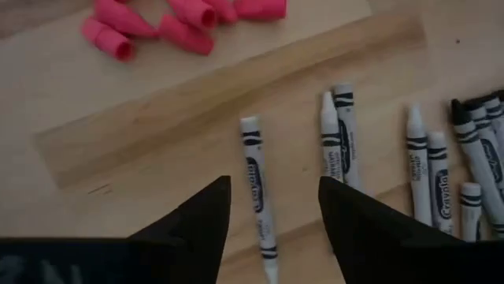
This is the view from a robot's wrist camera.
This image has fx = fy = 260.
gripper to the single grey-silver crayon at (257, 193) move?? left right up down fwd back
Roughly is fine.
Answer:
Left: 1 cm, down: 1 cm and forward: 2 cm
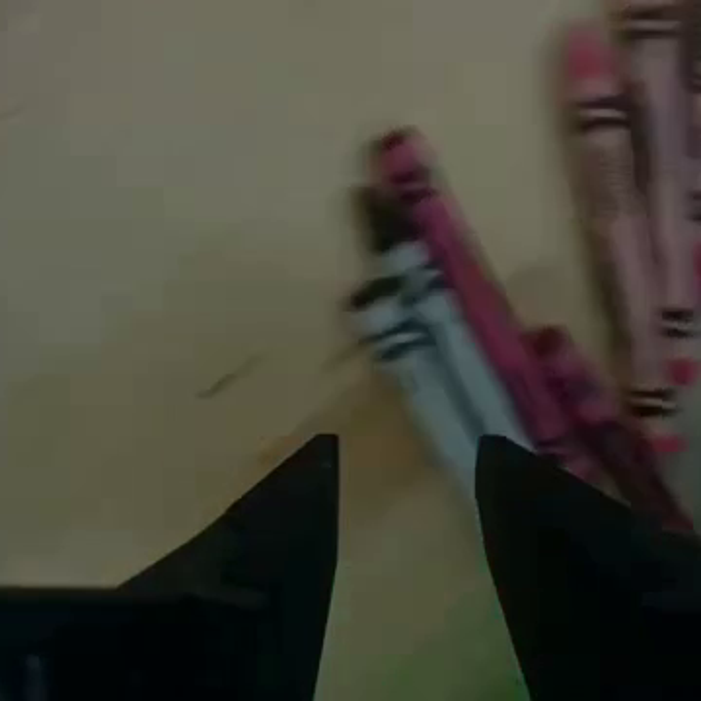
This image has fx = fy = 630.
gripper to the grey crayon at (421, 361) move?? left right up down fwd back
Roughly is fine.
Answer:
Right: 0 cm, up: 1 cm and forward: 2 cm
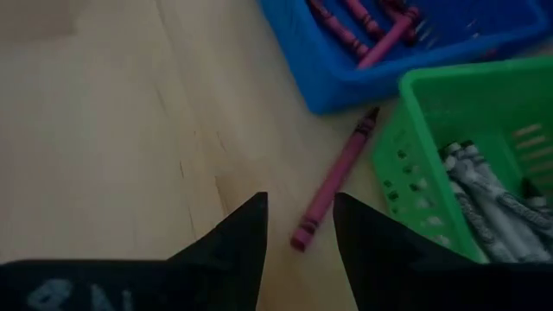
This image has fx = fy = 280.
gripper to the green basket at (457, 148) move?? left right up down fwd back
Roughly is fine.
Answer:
Right: 9 cm, up: 1 cm and forward: 5 cm
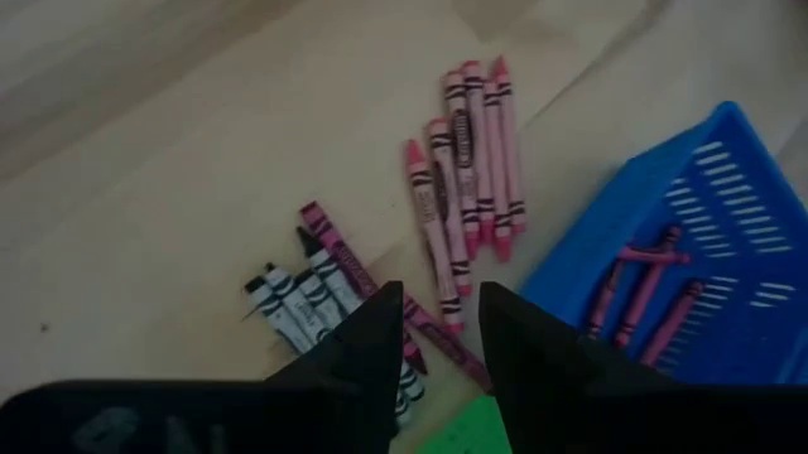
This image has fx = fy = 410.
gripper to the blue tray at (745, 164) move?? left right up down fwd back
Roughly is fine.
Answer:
Right: 15 cm, up: 2 cm and forward: 10 cm
